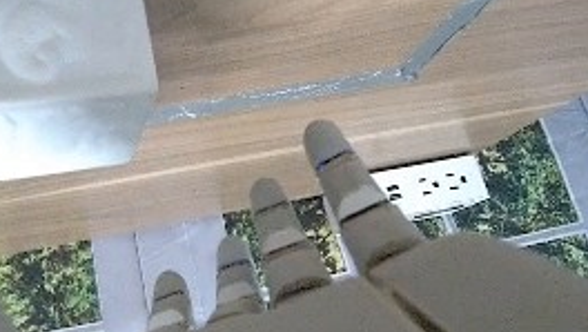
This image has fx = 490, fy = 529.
Judge whether point (288, 70) lies more than 20 inches away from the camera. no
Tell me if point (148, 246) is farther away than point (268, 123). yes
Which would the camera see as farther away: point (404, 34) or point (110, 241)? point (110, 241)
depth from camera for point (377, 130)
[inches] around 16.7 inches
What's the depth to point (295, 50), in inches? around 10.0 inches
Measure the straight-line distance from point (268, 123) to point (295, 50). [inches] around 3.5 inches
How far is point (288, 70) to point (377, 130), in inches? around 6.5 inches
